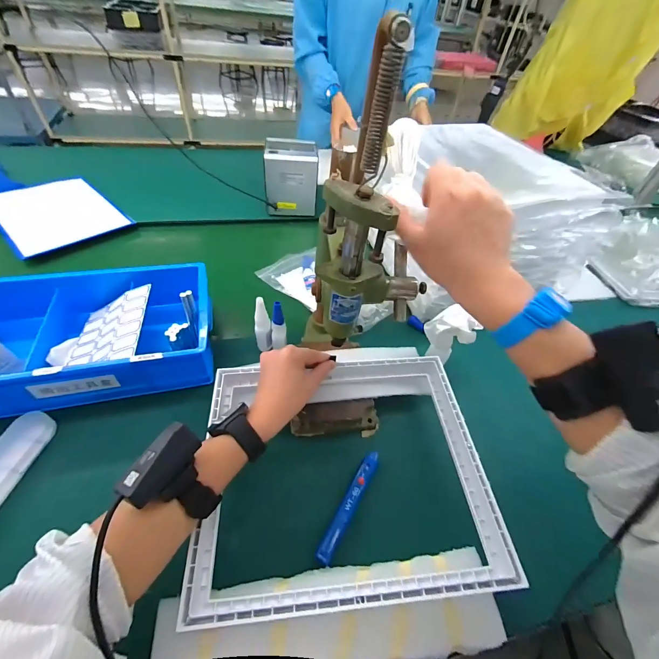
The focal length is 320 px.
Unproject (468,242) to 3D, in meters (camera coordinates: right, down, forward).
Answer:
(0.124, -0.077, 0.286)

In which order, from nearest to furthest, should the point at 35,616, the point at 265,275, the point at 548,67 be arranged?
the point at 35,616, the point at 265,275, the point at 548,67

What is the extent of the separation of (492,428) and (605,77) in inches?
45.01

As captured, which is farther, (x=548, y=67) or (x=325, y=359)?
(x=548, y=67)

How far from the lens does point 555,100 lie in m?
1.021

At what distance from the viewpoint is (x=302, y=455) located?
0.469 m

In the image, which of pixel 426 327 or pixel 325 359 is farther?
pixel 426 327

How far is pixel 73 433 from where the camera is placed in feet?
1.520

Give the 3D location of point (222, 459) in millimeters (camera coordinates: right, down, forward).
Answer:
(-108, 132, 326)

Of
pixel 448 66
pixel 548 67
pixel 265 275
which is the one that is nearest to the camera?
pixel 265 275

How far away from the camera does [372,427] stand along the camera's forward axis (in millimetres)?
476

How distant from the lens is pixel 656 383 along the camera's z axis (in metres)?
0.200

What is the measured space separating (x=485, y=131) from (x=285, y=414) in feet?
2.291

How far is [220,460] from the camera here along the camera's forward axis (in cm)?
32.4

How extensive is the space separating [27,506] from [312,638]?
1.278 feet

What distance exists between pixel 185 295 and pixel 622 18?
51.35 inches

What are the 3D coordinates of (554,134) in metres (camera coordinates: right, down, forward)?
(0.790, -0.688, 1.130)

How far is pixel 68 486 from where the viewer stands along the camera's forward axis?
459 millimetres

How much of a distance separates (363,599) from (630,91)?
145.4 cm

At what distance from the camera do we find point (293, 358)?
39.5cm

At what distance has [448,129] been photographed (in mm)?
652

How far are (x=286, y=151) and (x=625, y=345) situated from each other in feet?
2.359

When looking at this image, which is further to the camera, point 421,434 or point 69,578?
point 421,434
